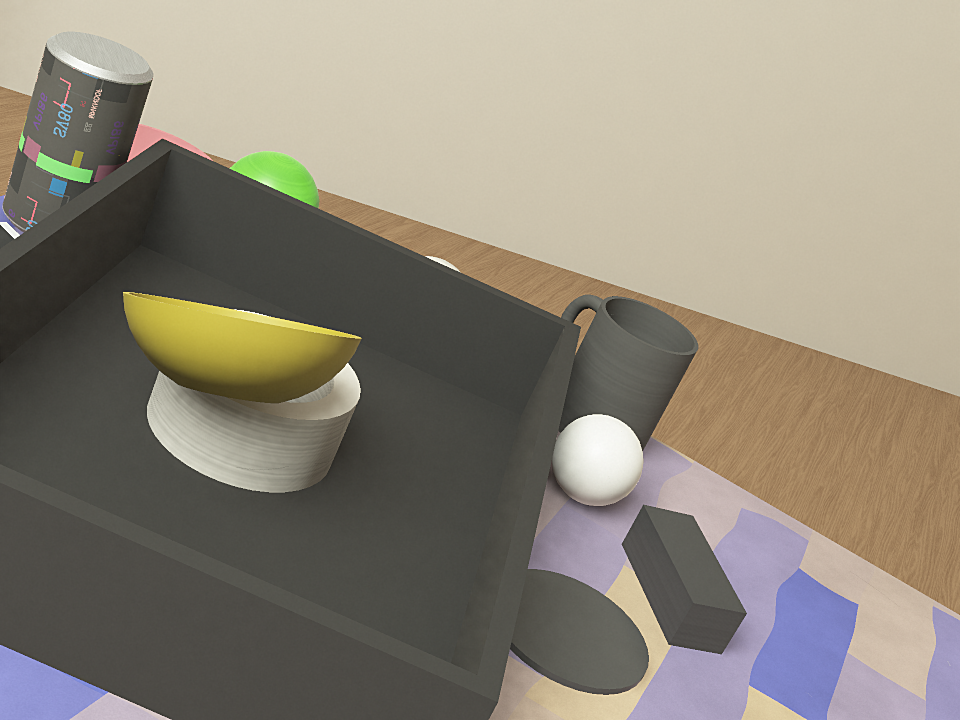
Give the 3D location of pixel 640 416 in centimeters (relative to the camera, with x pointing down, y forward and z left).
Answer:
(3.8, 91.3, -10.7)

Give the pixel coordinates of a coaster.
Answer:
[577, 636]

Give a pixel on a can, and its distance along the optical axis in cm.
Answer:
[75, 123], 83.4 cm

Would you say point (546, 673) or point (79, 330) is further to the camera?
point (79, 330)

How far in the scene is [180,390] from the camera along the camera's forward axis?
0.715m

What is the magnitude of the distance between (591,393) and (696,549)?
0.150 m

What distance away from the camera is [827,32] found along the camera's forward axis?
140.88 inches

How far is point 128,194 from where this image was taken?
2.735 feet

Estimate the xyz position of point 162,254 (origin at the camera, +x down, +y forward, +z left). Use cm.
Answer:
(-7.0, 91.6, 21.2)

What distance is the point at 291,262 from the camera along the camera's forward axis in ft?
2.968

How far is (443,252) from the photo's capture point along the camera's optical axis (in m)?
3.567

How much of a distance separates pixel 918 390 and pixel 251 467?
3699 millimetres

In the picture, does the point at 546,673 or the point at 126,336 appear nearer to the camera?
the point at 546,673

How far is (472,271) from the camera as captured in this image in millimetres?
3534

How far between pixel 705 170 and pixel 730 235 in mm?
218

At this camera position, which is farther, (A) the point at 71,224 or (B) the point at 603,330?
(B) the point at 603,330

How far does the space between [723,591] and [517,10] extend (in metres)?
2.846

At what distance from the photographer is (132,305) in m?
0.647

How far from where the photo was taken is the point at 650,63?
11.658 feet
